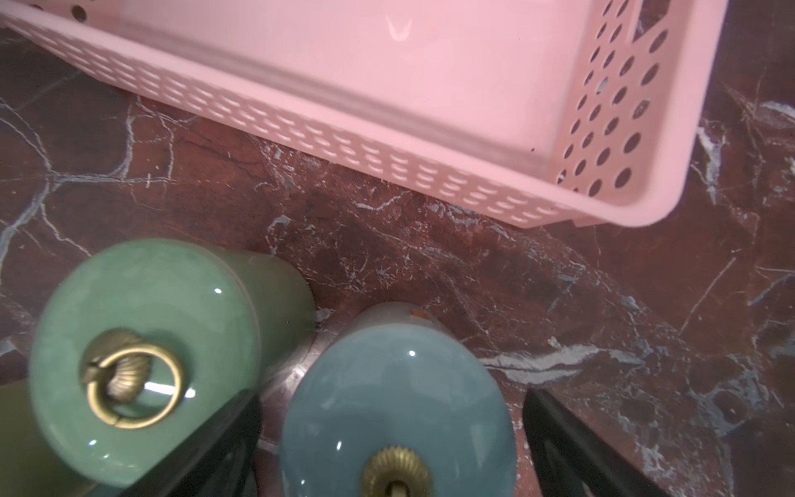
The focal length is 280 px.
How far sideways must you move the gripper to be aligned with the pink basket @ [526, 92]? 90 millimeters right
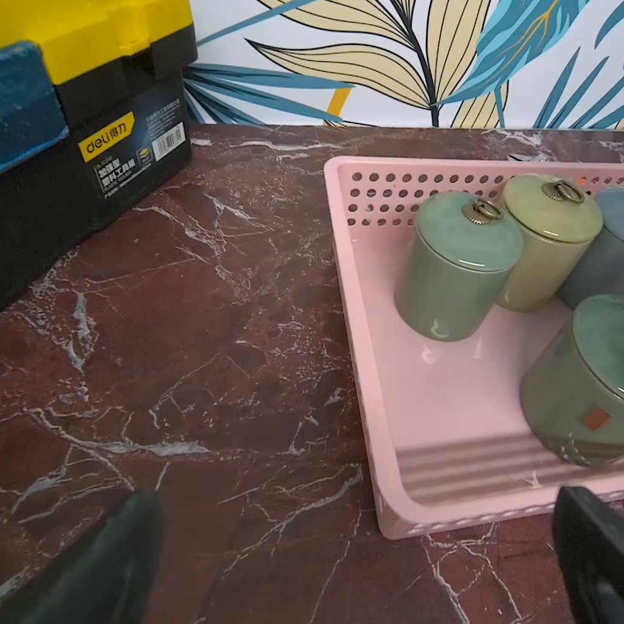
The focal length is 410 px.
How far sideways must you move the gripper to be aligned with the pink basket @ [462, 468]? 70 millimeters right
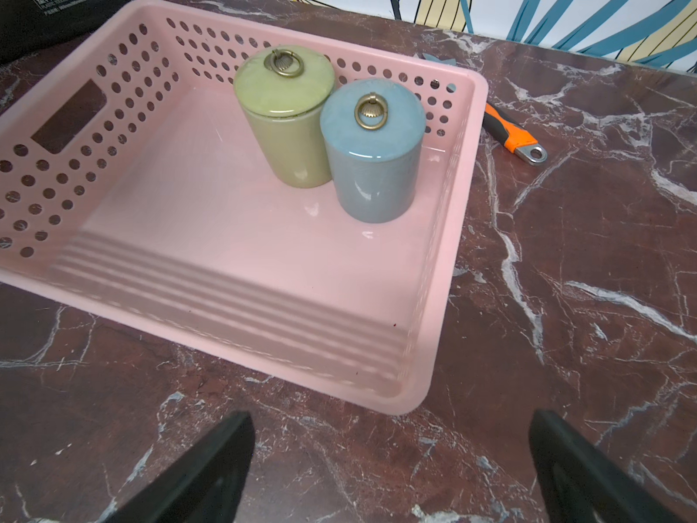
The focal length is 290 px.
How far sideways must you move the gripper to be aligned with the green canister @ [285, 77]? 80 millimeters left
